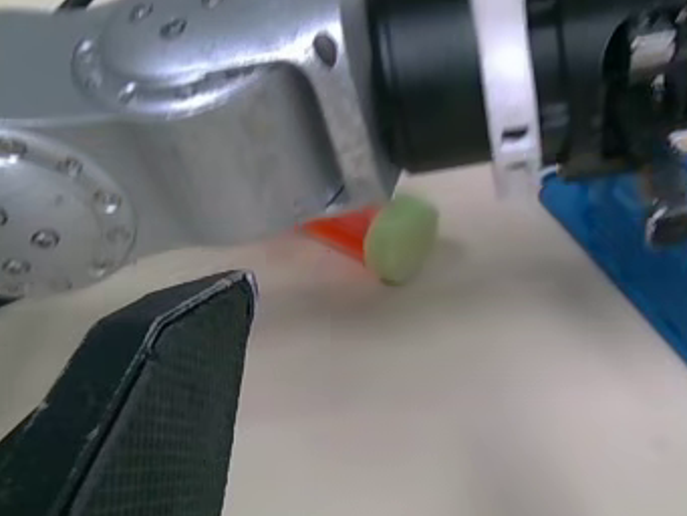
From where this photo was taken, how far away is the spot at (490, 49) (centimetres)? Answer in JSON. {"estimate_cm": 17}
From where this photo was taken, how far away is the spot at (577, 43) (centimetres)? Answer in JSON. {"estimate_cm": 17}
From where this photo was taken, how far away is the spot at (673, 87) (centimetres)? Answer in JSON. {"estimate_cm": 17}
From where this photo was taken, how far away is the spot at (367, 117) (centimetres)? Answer in JSON. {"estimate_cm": 18}
From where this photo was taken, how far away is the spot at (317, 136) (centimetres)? Answer in JSON. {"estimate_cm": 18}
From where this photo was taken, how far away is the spot at (444, 59) (centimetres)? Answer in JSON. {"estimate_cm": 18}
Along the viewing direction, how far away is the spot at (174, 414) (centimetres)? Answer in JSON. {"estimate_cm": 8}
Give me the direct distance from the spot at (444, 59) to the spot at (174, 414). Give it in centimetres. Answer in JSON. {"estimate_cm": 12}
